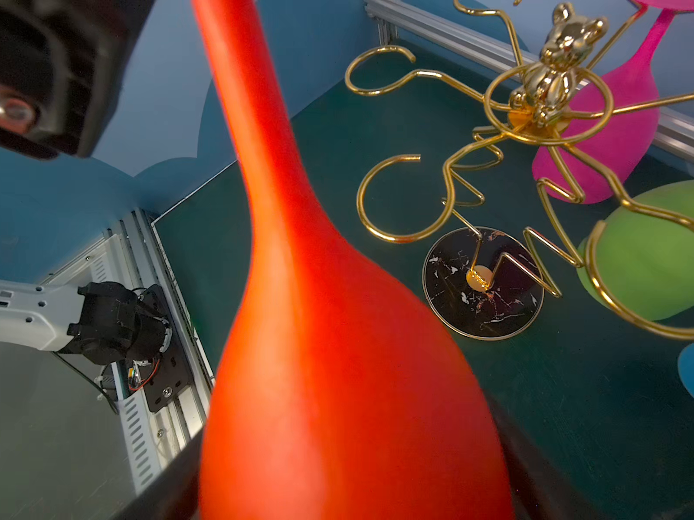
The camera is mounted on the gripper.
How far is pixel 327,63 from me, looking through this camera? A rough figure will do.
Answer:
674 mm
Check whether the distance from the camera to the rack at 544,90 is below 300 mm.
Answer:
yes
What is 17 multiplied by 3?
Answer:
Fifty-one
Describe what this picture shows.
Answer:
A large red object with a narrow neck fills the foreground, with a gold wire rack, pink and green rounded objects, and part of a robot arm around a dark green surface.
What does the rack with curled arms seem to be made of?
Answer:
It seems to be made of shiny, gold-coloured metal.
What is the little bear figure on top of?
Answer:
The gold wire rack
